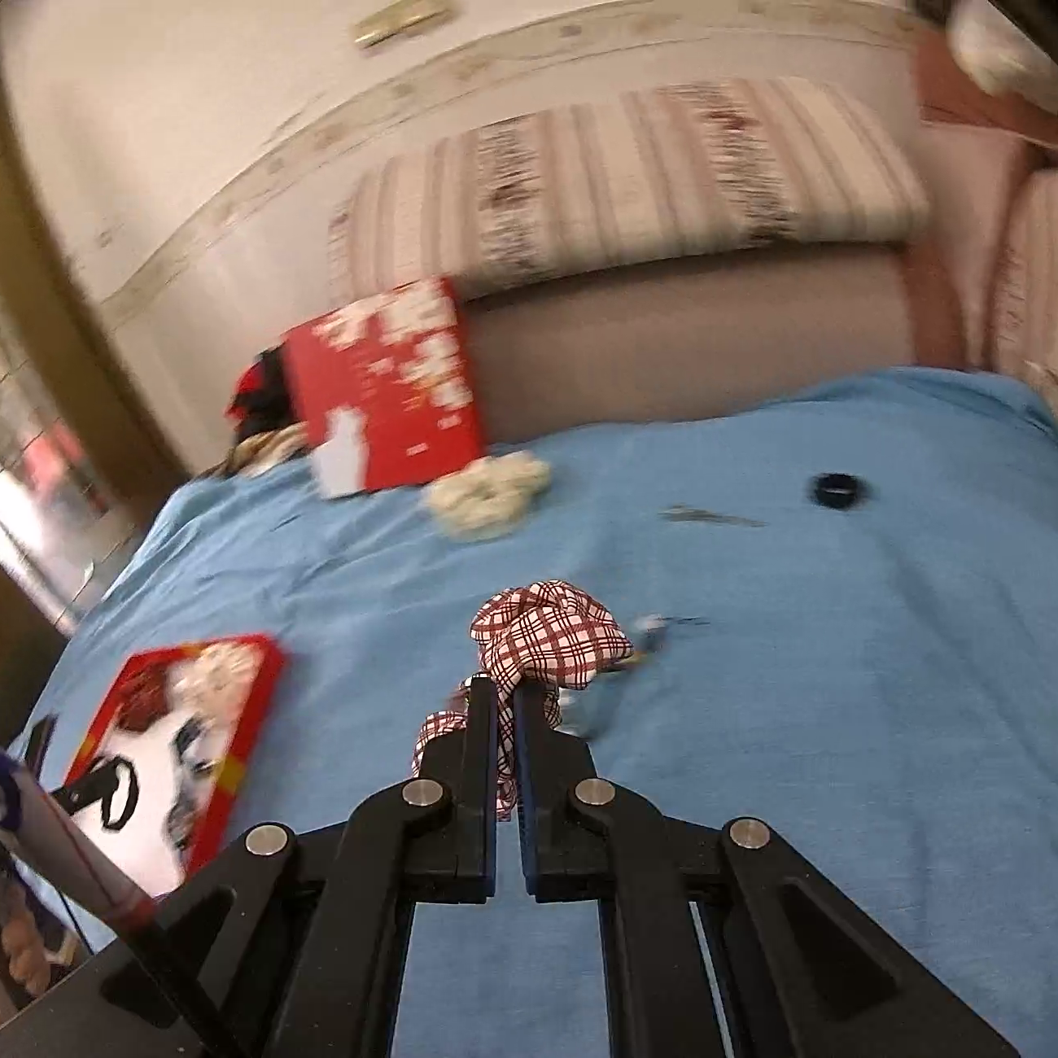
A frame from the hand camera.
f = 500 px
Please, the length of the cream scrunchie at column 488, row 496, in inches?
~4.8 in
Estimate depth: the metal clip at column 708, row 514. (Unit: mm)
~388 mm
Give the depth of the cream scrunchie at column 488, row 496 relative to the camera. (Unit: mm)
~479 mm
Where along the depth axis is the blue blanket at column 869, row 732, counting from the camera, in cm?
~21.0 cm
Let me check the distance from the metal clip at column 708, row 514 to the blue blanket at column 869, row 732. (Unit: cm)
~22.5 cm
